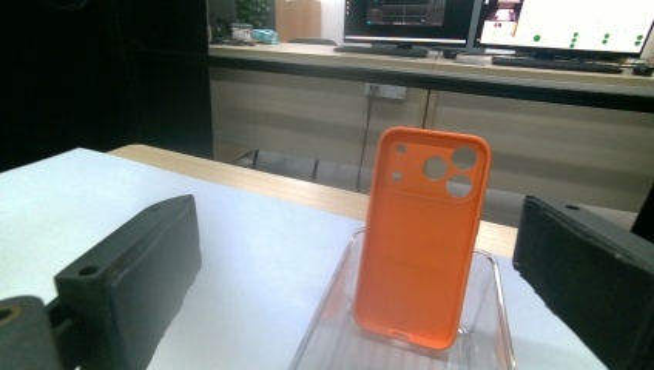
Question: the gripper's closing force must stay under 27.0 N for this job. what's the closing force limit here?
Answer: 27.0 N

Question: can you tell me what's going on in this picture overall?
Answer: an orange phone case is propped upright in a clear tray on a pale tabletop, with dark gripper fingers on either side. behind it there's a long desk with a couple of monitors and keyboards.

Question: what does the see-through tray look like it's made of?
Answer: clear plastic

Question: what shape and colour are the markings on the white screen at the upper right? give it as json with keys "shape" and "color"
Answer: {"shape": "dots", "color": "green"}

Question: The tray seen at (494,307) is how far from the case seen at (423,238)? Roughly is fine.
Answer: 6 centimetres

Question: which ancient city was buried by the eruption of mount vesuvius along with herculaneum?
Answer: pompeii

